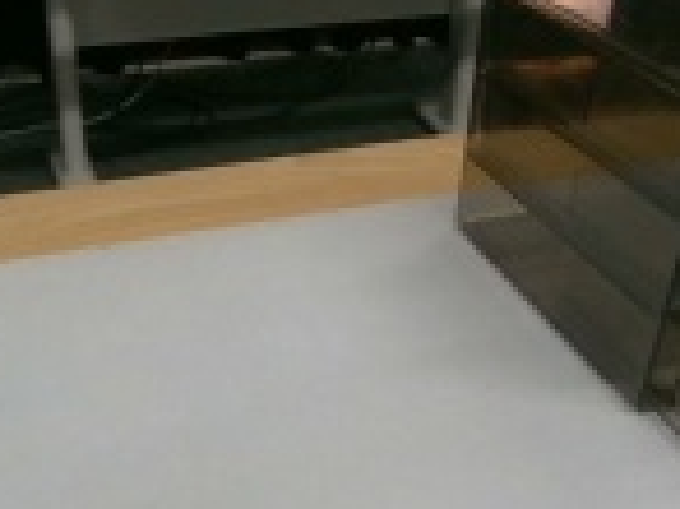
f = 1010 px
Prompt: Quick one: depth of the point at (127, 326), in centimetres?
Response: Approx. 36 cm.

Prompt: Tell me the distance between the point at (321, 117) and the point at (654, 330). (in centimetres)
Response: Approx. 182 cm.

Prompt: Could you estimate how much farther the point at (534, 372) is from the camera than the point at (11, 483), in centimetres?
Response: Approx. 6 cm.

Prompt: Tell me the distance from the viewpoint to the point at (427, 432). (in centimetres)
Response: Approx. 32 cm.

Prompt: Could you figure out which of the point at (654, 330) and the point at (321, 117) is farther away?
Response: The point at (321, 117).

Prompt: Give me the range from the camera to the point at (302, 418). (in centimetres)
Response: Approx. 32 cm.

